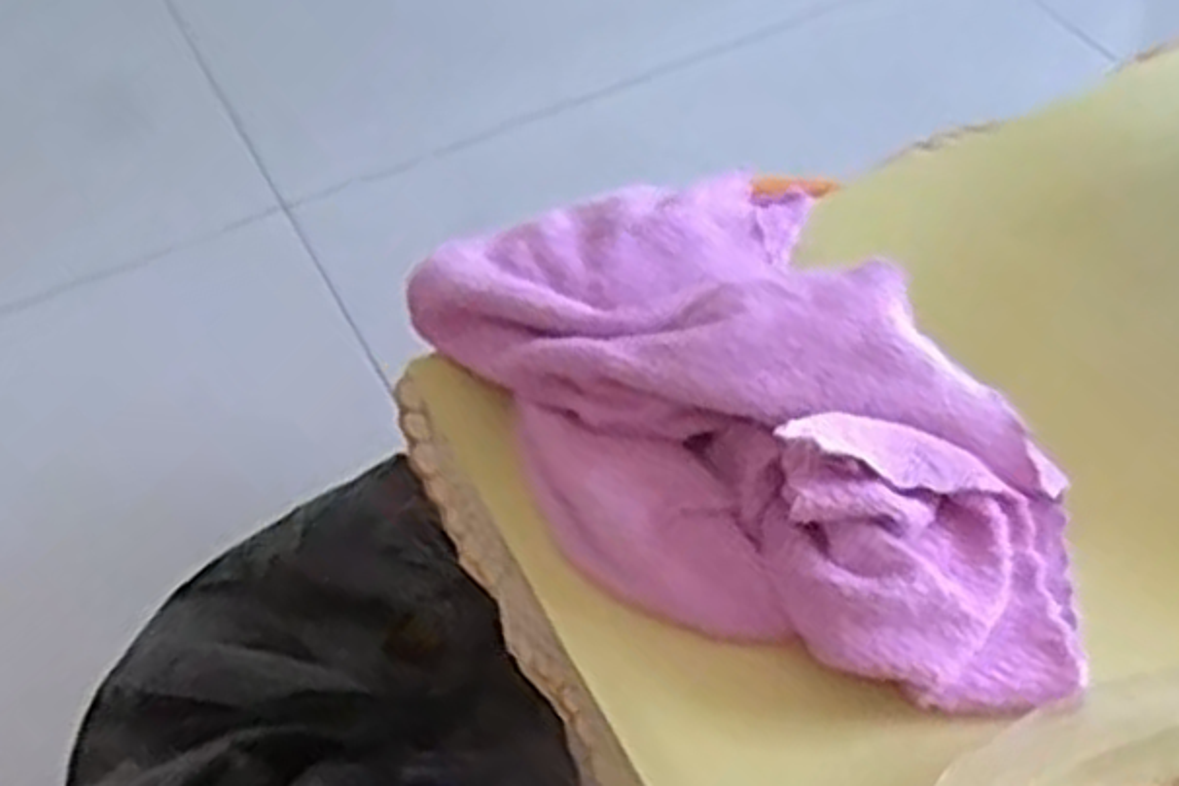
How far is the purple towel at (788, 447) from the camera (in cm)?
42.0
